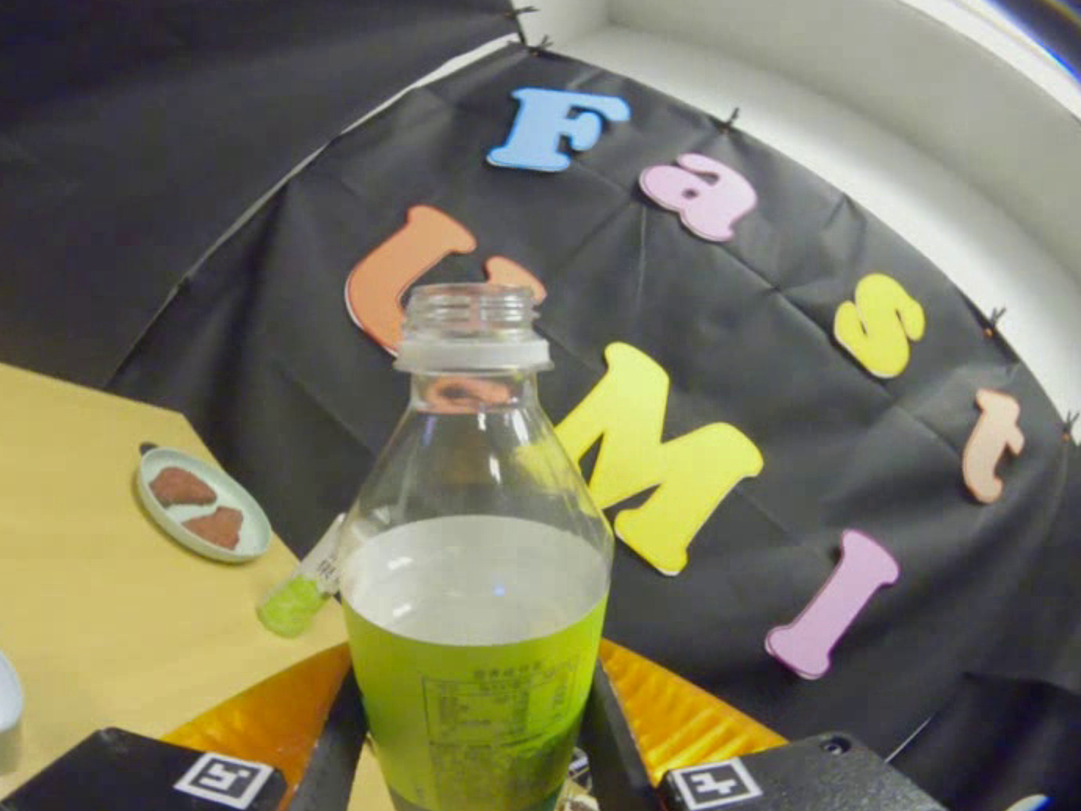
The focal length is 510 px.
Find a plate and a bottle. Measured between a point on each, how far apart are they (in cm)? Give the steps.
Plate: pixel (254, 533), depth: about 67.6 cm
Bottle: pixel (477, 537), depth: about 10.4 cm
Difference in the image plane: about 35.4 cm
Depth difference = 67.6 - 10.4 = 57.2 cm
Straight-line distance = sqrt(difference in the image plane^2 + depth difference^2) = sqrt(35.4^2 + 57.2^2) = 67.3 cm
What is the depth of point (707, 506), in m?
0.716
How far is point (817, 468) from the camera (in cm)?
69.6
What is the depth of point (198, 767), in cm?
6.5
